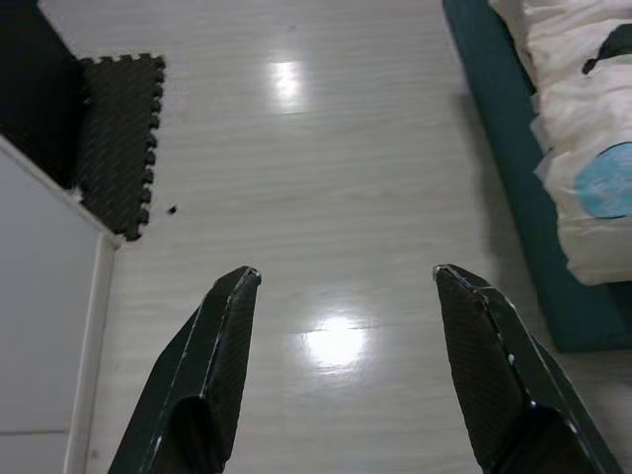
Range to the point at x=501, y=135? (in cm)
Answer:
88.6 cm.
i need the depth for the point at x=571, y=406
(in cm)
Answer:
6.5 cm.
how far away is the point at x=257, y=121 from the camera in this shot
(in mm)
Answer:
1036 mm.
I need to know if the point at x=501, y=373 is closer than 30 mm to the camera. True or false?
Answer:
False.
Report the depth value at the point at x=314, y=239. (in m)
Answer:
0.871 m.
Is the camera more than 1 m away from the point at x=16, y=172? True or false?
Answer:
False.
